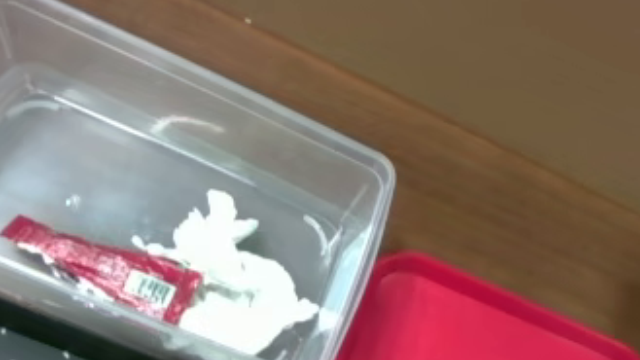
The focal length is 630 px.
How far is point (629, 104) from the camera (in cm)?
58.3
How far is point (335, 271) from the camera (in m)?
0.515
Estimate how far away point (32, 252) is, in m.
0.435
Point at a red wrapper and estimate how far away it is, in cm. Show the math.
Location: (144, 281)
Edge pixels: (12, 220), (189, 301)
Apparent size = sqrt((189 - 12)^2 + (301 - 220)^2) = 195 px
True size: about 13.6 cm
Depth = focal length * true size / apparent size = 630 * 13.6 / 195 = 43.9 cm
